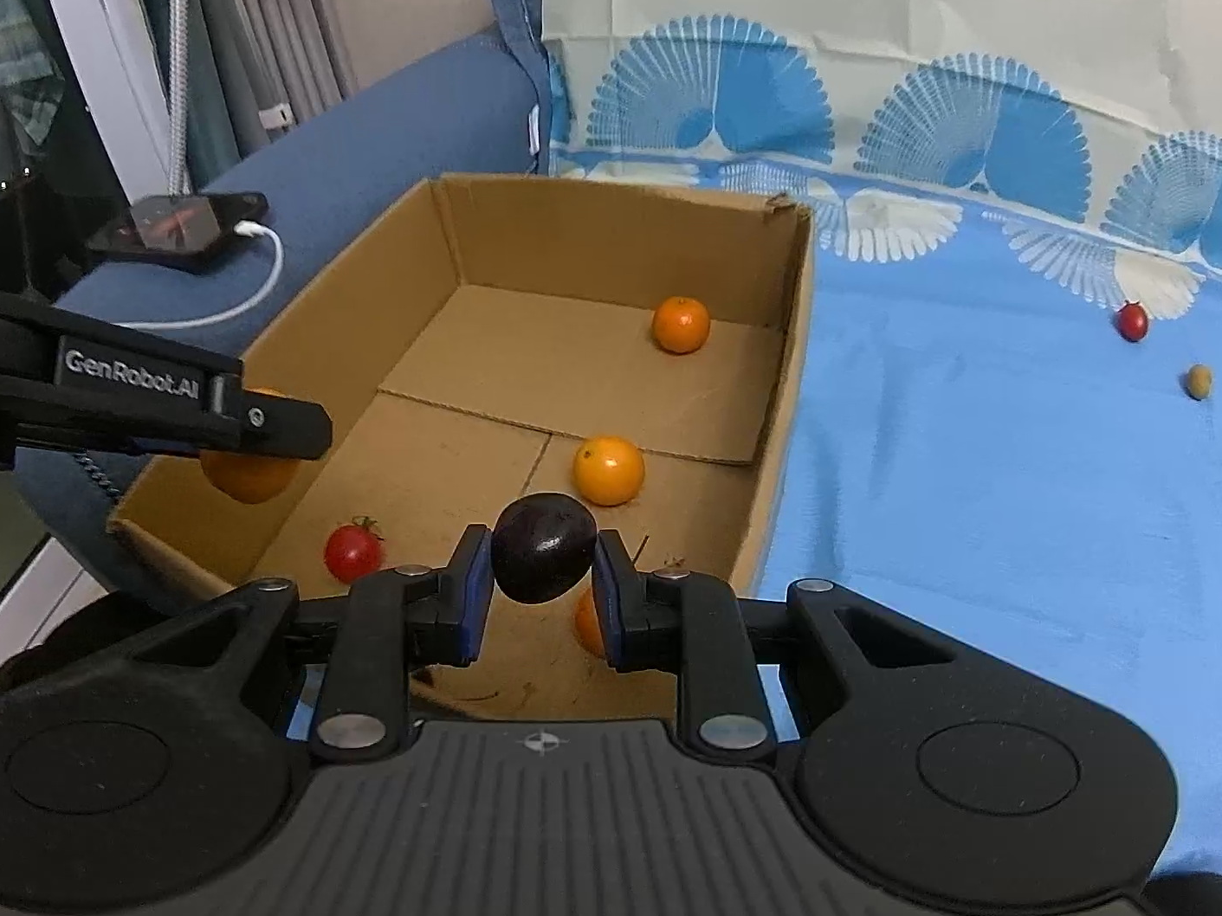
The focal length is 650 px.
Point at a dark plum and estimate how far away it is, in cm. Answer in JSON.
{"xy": [544, 544], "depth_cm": 12.6}
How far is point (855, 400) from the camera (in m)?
0.41
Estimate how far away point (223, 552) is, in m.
0.33
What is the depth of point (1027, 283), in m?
0.45
